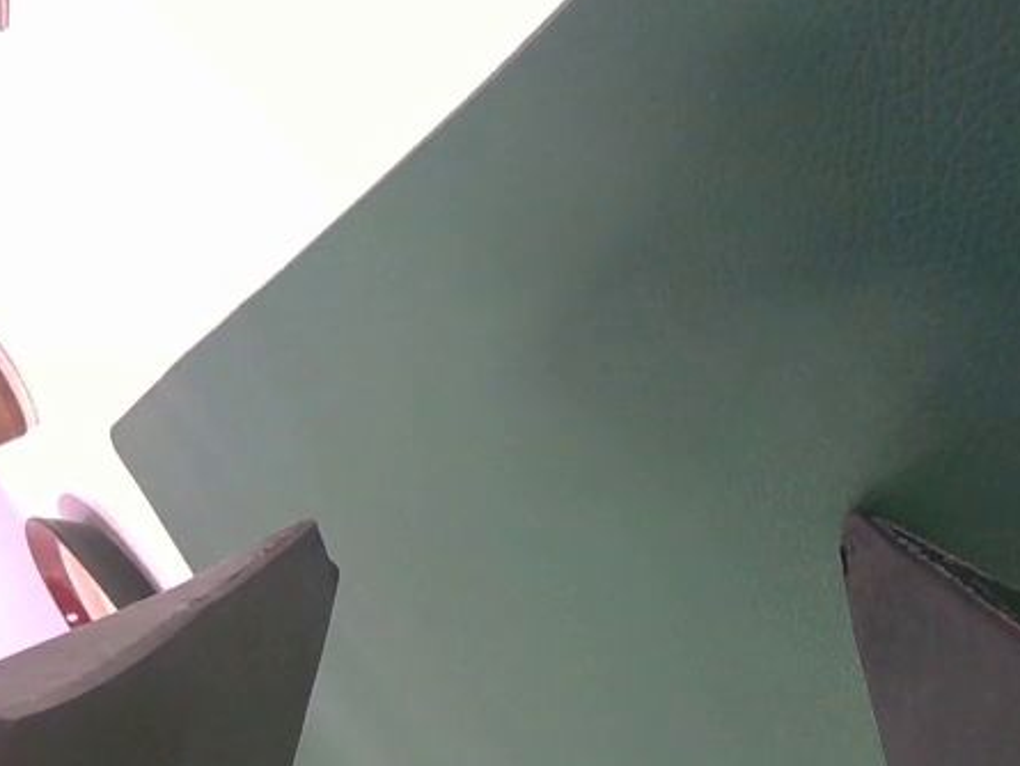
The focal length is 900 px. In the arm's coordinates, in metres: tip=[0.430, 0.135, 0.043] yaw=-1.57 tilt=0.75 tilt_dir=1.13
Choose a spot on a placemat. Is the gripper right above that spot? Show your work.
Placemat: pixel (780, 326)
Where the gripper would land: (690, 458)
Gap right in the image ~ 0.015 m
Gap up in the image ~ 0.033 m
Image right, in the arm's axes = (cos(yaw), sin(yaw)) = (cos(-1.57), sin(-1.57)) = (0.001, -1.000)
Image up, in the arm's axes = (-sin(yaw), cos(yaw)) = (1.000, 0.001)
Move = gap right * image right + gap up * image up = 0.015 * (0.001, -1.000) + 0.033 * (1.000, 0.001) = (0.033, -0.015) m
Goal = tip + move = (0.430, 0.135) + (0.033, -0.015) = (0.463, 0.120) m
Distance to move = sqrt(0.033**2 + (-0.015)**2) = 0.036 m
Lined up (within 0.02 m)? 0.036 >= 0.02, so no
